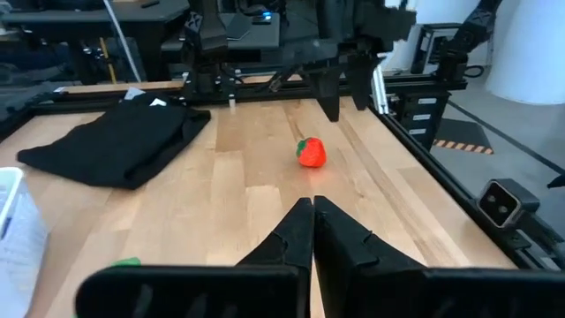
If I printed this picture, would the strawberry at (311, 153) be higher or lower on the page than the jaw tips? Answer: In the picture, the strawberry at (311, 153) appears higher than the jaw tips.
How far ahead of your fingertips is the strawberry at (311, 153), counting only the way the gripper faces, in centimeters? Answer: 31.2 cm along the approach axis.
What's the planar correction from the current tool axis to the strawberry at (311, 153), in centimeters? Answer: It's 2.8 cm right and 7.9 cm down.
